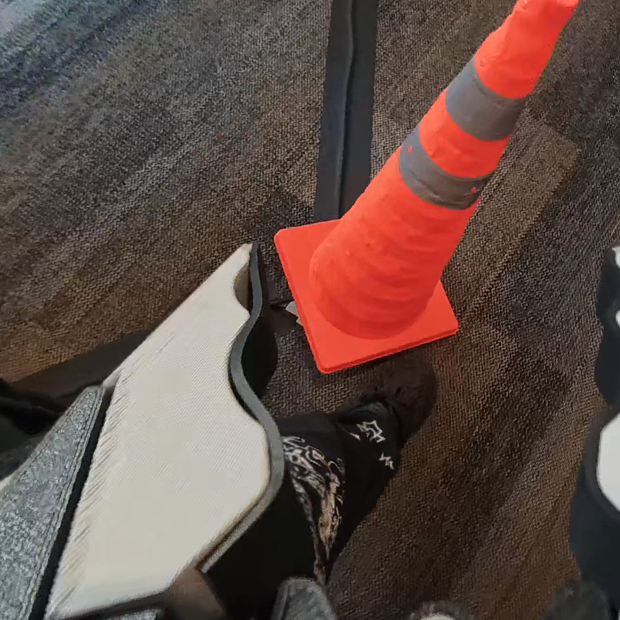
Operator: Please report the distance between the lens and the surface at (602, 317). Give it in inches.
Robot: Roughly 4.5 in.
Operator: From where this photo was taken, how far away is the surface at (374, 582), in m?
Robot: Roughly 0.948 m.
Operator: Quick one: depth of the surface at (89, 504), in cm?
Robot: Roughly 7.9 cm.
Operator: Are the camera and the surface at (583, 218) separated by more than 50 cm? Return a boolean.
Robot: True
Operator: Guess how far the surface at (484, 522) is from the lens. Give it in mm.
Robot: Roughly 947 mm.
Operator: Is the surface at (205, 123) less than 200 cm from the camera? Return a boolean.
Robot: True
